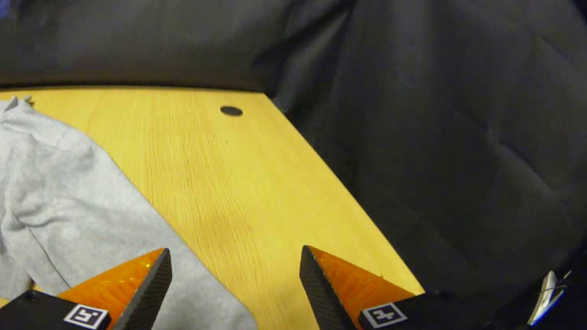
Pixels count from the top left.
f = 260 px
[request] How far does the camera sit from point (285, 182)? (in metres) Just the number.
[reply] 0.415
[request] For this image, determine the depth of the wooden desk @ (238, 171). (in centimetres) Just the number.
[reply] 40.0
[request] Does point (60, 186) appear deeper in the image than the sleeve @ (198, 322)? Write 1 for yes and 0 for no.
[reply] 1
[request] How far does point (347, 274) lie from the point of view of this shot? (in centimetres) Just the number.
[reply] 11.5
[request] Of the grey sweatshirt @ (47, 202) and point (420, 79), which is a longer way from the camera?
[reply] point (420, 79)
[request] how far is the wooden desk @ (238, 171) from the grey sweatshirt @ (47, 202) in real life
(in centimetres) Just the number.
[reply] 29.0
